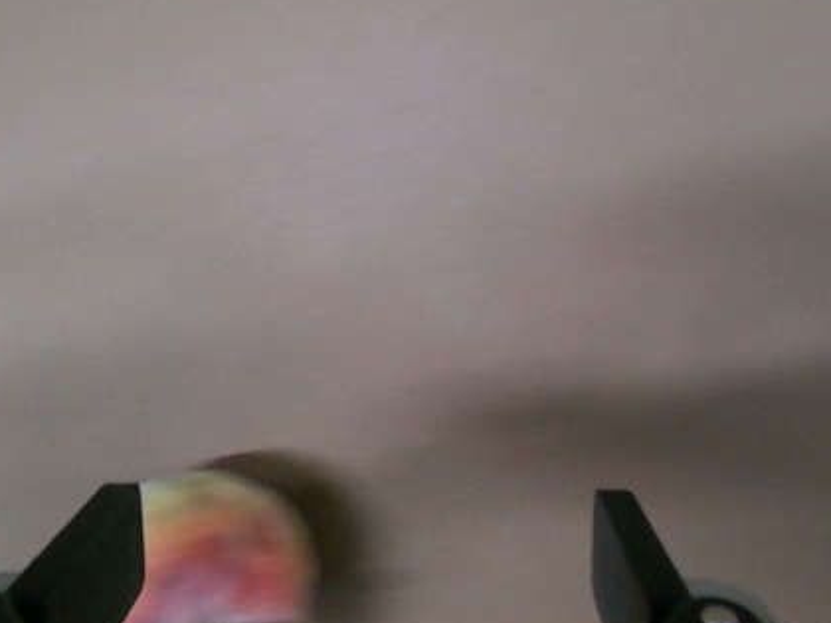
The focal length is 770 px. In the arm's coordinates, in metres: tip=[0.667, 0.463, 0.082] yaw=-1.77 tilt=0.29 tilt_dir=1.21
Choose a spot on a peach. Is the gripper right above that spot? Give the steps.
Peach: at (214, 592)
Going straight down, the gripper lands at: (464, 396)
Offset right in the image: about -0.063 m
Offset up in the image: about -0.048 m
Image right, in the arm's axes = (cos(yaw), sin(yaw)) = (cos(-1.77), sin(-1.77)) = (-0.198, -0.980)
Image up, in the arm's axes = (-sin(yaw), cos(yaw)) = (0.980, -0.198)
Move = offset right * image right + offset up * image up = -0.063 * (-0.198, -0.980) + (-0.048) * (0.980, -0.198) = (-0.035, 0.071) m
Target = tip + move = (0.667, 0.463) + (-0.035, 0.071) = (0.632, 0.534) m
Length of the move = sqrt((-0.035)^2 + 0.071^2) = 0.079 m
Lined up (within 0.02 m)? 0.079 >= 0.02, so no
